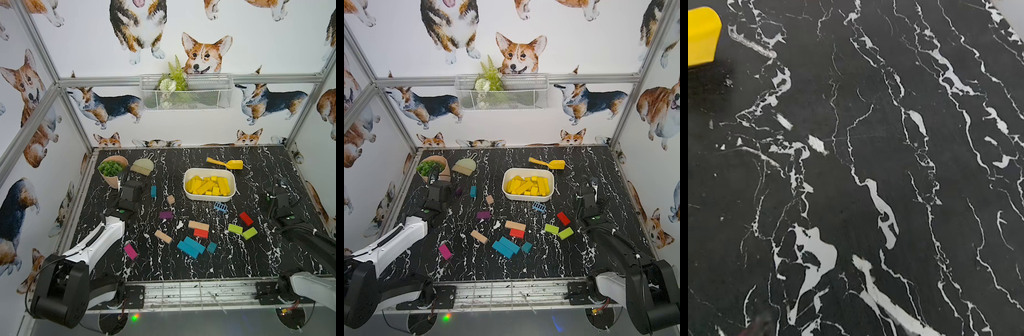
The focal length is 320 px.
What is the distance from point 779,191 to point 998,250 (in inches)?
6.43

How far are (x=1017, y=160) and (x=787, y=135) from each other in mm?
190

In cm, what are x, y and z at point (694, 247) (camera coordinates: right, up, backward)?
(-10.4, -4.8, -23.0)

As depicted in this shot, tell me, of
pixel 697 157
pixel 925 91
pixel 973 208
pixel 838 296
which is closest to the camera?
pixel 838 296

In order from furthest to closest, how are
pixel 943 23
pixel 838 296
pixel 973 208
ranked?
pixel 943 23 > pixel 973 208 > pixel 838 296

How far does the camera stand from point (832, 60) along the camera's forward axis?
304mm

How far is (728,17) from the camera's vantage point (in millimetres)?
332

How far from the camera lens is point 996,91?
0.929 ft

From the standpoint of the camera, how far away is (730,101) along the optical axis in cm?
28.5

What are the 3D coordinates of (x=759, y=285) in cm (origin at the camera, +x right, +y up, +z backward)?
(-6.0, -6.9, -21.7)

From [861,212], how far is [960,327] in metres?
0.096

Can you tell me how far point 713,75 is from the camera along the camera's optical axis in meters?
0.298

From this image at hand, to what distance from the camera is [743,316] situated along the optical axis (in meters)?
0.209

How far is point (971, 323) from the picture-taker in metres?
0.200

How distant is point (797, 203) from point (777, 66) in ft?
0.423

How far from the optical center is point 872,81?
292mm

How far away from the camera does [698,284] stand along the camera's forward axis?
220mm

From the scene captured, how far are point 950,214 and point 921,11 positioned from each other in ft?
0.719

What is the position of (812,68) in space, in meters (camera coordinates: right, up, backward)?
(-0.038, 0.087, -0.300)

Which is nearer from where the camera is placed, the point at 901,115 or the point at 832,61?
the point at 901,115

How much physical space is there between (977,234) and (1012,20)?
0.306 metres

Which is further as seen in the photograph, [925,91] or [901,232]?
[925,91]

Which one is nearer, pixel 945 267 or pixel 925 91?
pixel 945 267
